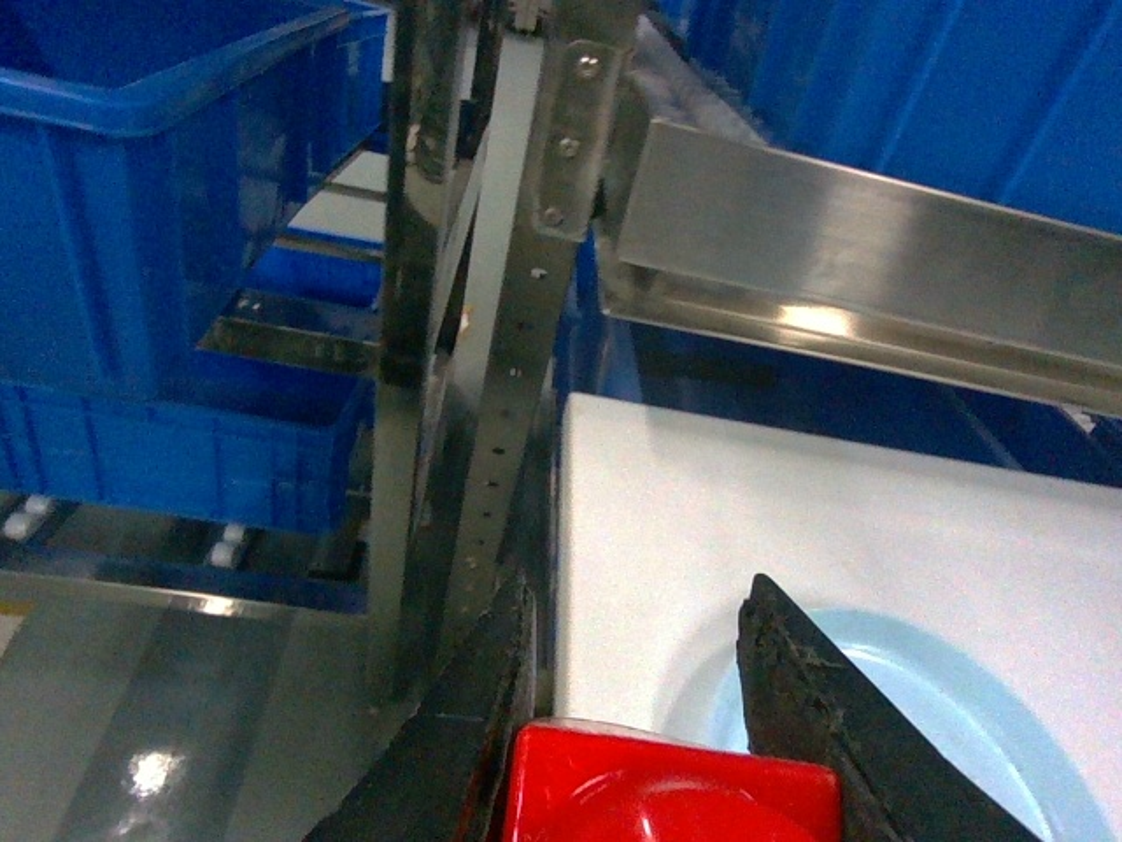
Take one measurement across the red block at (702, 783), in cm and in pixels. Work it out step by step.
Physical size: about 3.3 cm
Endpoints: (507, 783), (838, 783)
Size in pixels = 838 - 507 = 331 px
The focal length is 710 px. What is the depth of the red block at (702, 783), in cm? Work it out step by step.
Depth = focal length * physical size / size in pixels = 710 * 3.3 / 331 = 7.1 cm
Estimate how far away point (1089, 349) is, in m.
0.390
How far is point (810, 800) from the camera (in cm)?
7.2
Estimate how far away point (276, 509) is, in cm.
86.5
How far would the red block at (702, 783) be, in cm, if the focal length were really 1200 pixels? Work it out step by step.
Depth = focal length * physical size / size in pixels = 1200 * 3.3 / 331 = 12.0 cm
